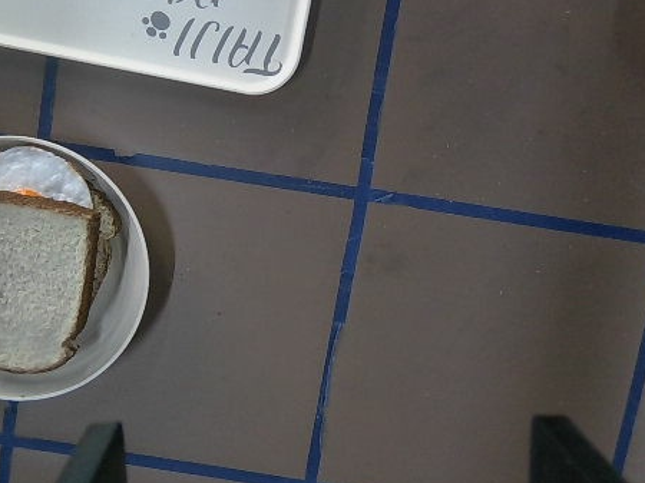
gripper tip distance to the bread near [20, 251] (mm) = 364
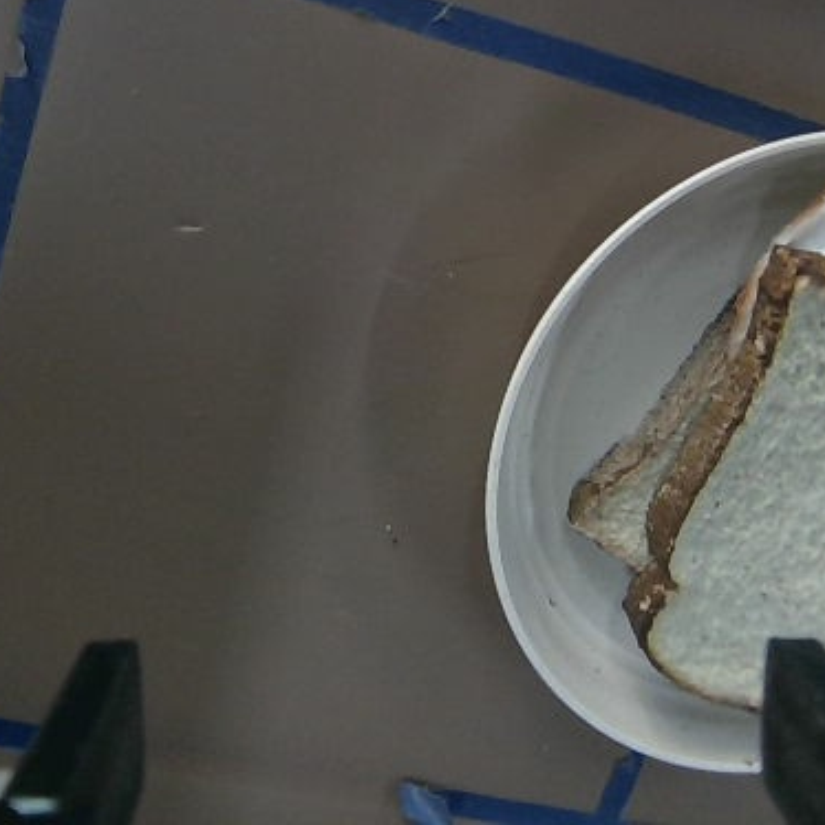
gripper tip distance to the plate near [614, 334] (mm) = 161
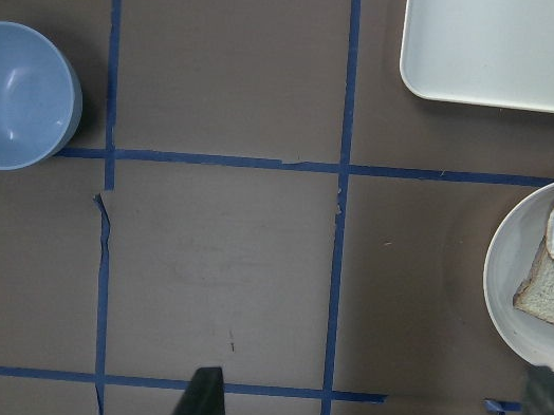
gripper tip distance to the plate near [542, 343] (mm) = 407
